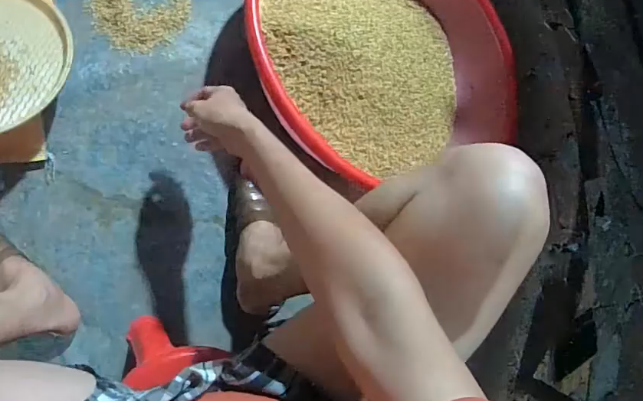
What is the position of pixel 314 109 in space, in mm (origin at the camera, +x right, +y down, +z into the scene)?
(-5, -131, 682)

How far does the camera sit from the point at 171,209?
25.24 inches

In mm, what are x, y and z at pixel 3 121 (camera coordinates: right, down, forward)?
(-366, -110, 465)

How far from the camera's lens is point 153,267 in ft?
2.033

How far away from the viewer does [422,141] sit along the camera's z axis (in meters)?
0.784

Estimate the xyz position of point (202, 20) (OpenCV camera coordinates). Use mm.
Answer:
(-167, -288, 691)

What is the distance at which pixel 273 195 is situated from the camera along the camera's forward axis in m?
0.396

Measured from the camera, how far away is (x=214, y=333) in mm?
638

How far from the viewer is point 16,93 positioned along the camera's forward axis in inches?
19.07

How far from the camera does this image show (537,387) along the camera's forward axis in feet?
2.867

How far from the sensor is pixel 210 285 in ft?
2.119

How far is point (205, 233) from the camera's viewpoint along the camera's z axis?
0.651m
